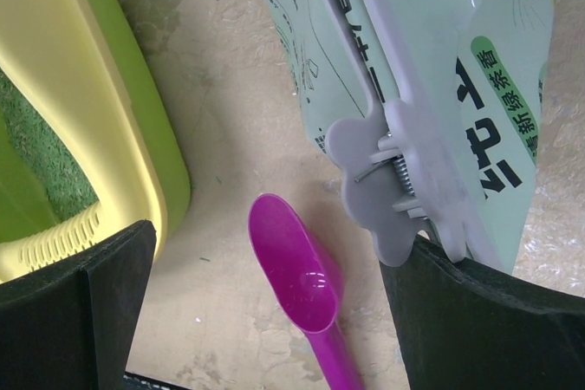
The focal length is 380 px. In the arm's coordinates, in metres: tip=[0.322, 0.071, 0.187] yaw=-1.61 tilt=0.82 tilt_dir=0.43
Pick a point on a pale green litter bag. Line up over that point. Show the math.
Pale green litter bag: at (354, 23)
Where the gripper would land: (360, 170)
Error right in the picture ≈ 0.037 m
Error up in the picture ≈ 0.069 m
Picture right, in the arm's axes = (cos(yaw), sin(yaw)) = (cos(-1.61), sin(-1.61)) = (-0.039, -0.999)
Picture up, in the arm's axes = (-sin(yaw), cos(yaw)) = (0.999, -0.039)
Move = error right × picture right + error up × picture up = 0.037 × (-0.039, -0.999) + 0.069 × (0.999, -0.039) = (0.067, -0.040) m
Goal = tip + move = (0.322, 0.071) + (0.067, -0.040) = (0.389, 0.031) m
Length of the move = √(0.067² + (-0.040)²) = 0.078 m
Lined up before the move (within 0.02 m)? 0.078 ≥ 0.02, so no
